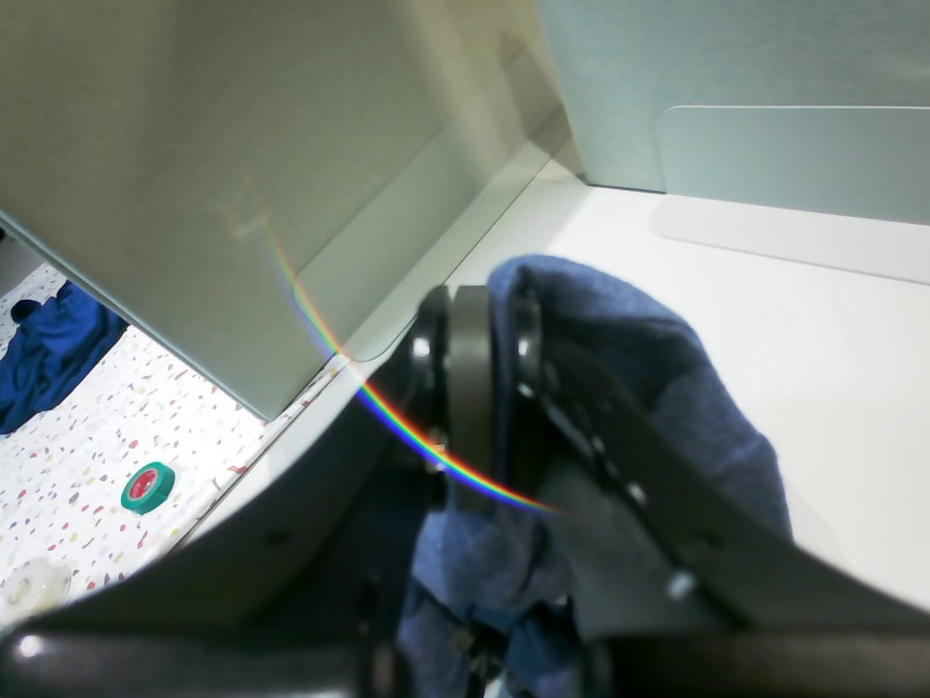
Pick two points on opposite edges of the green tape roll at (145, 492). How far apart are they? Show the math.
True span ≈ 5.6 cm
Edge pixels: (128, 508), (168, 468)
Span in pixels = √((168 − 128)² + (508 − 468)²) = 57 px
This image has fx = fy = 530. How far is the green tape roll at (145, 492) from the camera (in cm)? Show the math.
Distance = focal length × true span / span in pixels = 530 × 5.6 / 57 = 52.1 cm
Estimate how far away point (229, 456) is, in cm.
52.4
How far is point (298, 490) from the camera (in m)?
0.065
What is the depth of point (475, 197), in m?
0.620
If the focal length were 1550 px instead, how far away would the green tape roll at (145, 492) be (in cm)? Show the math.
Distance = focal length × true span / span in pixels = 1550 × 5.6 / 57 = 152.3 cm
